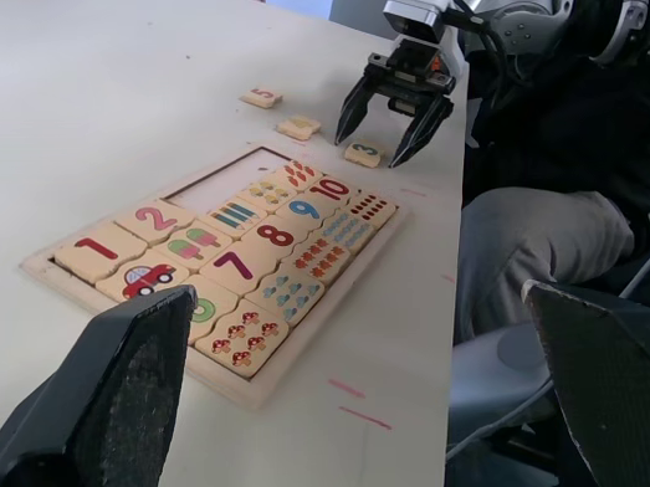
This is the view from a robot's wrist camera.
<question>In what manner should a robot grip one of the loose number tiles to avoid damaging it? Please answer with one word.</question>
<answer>Gently</answer>
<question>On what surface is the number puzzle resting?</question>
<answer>A white tabletop.</answer>
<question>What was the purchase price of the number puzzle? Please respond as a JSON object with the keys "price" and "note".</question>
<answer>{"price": null, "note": "The price cannot be determined from the photo."}</answer>
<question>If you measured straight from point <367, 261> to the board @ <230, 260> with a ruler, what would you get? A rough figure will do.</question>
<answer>8 cm</answer>
